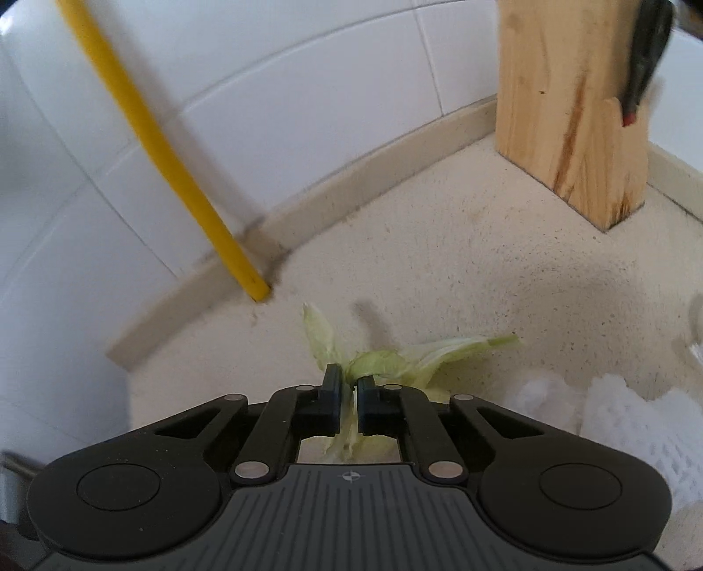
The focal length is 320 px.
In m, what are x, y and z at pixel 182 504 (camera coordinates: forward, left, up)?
(0.043, 0.029, -0.036)

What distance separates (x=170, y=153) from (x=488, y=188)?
0.952ft

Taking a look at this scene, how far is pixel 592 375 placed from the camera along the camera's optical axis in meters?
0.161

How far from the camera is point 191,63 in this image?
7.56 inches

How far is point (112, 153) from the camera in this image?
20.4 cm

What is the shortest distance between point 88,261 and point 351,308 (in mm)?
256

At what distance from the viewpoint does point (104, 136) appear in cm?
19.1

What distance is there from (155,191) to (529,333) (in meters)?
0.320

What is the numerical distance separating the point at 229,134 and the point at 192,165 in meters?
0.042

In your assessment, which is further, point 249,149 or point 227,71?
point 249,149

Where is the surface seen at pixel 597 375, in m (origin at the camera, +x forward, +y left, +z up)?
(0.160, -0.154, -0.048)

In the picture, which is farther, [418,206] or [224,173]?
[418,206]

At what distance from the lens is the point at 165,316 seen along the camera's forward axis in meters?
0.300

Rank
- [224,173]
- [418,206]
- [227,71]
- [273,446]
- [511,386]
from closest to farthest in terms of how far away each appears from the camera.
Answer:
[273,446], [511,386], [227,71], [224,173], [418,206]

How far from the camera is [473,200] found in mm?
293

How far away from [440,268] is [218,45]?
0.265m

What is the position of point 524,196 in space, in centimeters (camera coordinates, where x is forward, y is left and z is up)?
(27.4, -16.7, 9.8)

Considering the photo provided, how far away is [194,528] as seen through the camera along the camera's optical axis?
38 mm

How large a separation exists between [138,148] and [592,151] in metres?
0.369

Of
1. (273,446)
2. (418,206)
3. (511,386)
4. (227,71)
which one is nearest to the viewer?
(273,446)

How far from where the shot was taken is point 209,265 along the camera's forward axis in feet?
0.982

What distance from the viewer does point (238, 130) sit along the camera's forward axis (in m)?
0.251

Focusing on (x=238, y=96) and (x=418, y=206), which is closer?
(x=238, y=96)
